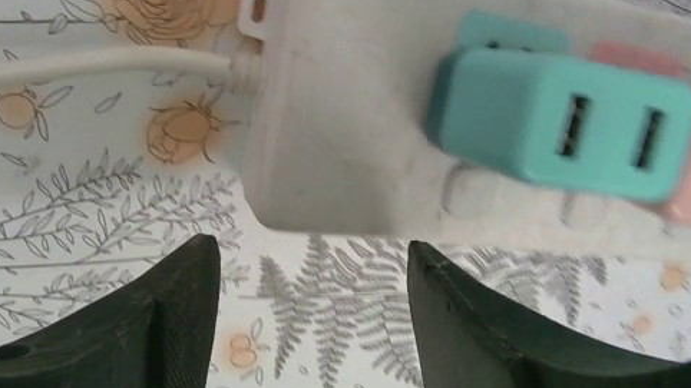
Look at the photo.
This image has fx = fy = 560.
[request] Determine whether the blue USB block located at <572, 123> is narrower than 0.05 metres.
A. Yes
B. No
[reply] A. Yes
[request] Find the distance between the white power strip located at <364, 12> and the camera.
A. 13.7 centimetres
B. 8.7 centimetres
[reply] A. 13.7 centimetres
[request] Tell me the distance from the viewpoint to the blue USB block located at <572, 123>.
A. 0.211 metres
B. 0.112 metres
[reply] B. 0.112 metres
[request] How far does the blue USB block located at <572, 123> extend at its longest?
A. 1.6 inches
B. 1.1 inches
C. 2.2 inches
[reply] C. 2.2 inches
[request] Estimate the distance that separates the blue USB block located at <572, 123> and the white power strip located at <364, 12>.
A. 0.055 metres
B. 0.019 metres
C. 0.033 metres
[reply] A. 0.055 metres
